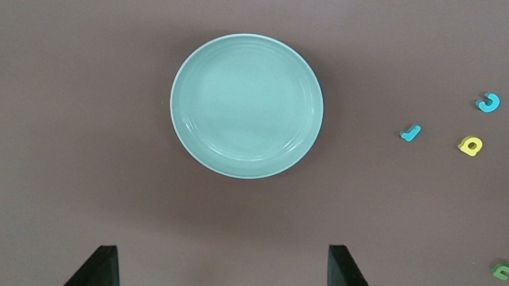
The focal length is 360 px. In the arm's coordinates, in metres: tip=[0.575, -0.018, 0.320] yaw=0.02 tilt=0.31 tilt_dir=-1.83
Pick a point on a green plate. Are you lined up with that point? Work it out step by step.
Green plate: pixel (247, 101)
Spot straight below the gripper: (259, 74)
Offset right in the image: about -0.017 m
Offset up in the image: about -0.036 m
Image right, in the arm's axes = (cos(yaw), sin(yaw)) = (cos(0.02), sin(0.02)) = (1.000, 0.020)
Image up, in the arm's axes = (-sin(yaw), cos(yaw)) = (-0.020, 1.000)
Move = offset right * image right + offset up * image up = -0.017 * (1.000, 0.020) + (-0.036) * (-0.020, 1.000) = (-0.016, -0.036) m
Target = tip + move = (0.575, -0.018) + (-0.016, -0.036) = (0.559, -0.054) m
Distance to move = sqrt((-0.016)^2 + (-0.036)^2) = 0.039 m
Lined up (within 0.02 m)? 0.039 >= 0.02, so no
